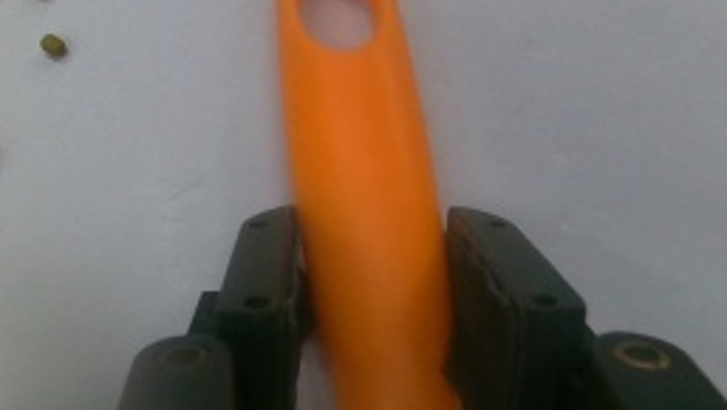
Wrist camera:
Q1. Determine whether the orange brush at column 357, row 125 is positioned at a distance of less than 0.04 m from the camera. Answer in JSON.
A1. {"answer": false}

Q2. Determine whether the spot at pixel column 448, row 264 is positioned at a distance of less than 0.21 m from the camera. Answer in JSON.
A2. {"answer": true}

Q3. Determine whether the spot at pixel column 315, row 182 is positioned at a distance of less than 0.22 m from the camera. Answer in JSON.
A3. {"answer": true}

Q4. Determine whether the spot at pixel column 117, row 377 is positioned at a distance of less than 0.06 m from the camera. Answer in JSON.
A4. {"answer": false}

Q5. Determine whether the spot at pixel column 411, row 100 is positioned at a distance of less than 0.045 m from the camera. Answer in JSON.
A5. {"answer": false}

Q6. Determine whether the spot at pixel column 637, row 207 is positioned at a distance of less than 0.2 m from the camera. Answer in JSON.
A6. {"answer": true}

